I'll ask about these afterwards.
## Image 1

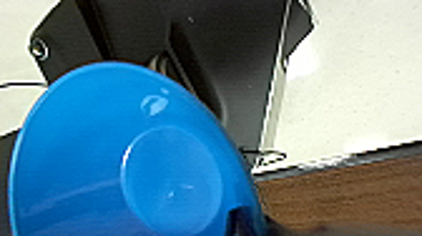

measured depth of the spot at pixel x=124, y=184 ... 18 cm
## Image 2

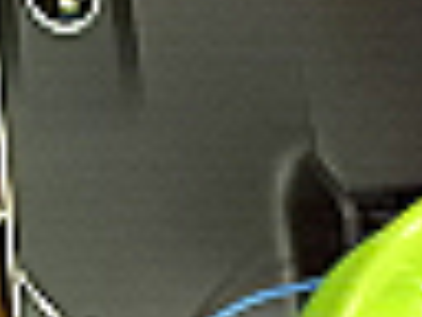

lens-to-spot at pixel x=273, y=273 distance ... 41 cm
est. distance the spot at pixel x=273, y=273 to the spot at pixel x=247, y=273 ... 2 cm
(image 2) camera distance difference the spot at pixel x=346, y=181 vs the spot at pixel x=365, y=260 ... 32 cm
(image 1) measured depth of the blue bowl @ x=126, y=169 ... 18 cm
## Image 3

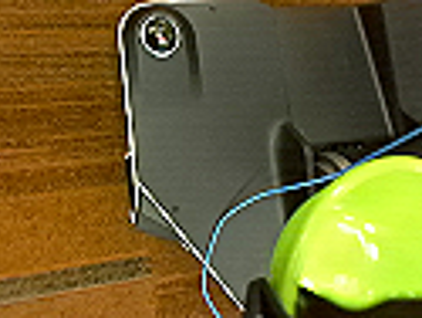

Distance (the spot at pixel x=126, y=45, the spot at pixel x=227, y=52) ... 14 cm
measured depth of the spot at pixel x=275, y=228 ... 41 cm
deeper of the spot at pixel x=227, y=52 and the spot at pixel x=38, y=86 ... the spot at pixel x=38, y=86
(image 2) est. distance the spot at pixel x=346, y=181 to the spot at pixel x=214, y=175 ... 10 cm
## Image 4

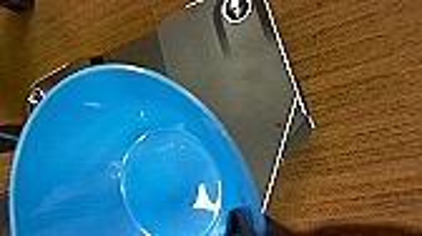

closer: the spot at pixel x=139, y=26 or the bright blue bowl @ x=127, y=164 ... the bright blue bowl @ x=127, y=164
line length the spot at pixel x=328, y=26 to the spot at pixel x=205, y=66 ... 32 cm
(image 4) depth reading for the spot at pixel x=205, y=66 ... 45 cm
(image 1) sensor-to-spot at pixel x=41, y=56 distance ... 60 cm
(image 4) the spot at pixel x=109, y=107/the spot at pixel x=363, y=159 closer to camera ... the spot at pixel x=109, y=107
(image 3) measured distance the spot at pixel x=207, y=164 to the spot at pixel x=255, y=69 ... 15 cm
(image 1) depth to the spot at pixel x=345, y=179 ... 73 cm
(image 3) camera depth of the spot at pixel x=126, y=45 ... 41 cm
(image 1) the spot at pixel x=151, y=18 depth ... 48 cm
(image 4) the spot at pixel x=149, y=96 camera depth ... 16 cm
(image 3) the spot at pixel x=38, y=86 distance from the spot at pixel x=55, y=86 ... 3 cm
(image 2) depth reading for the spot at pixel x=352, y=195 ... 43 cm
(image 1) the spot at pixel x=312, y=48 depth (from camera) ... 64 cm
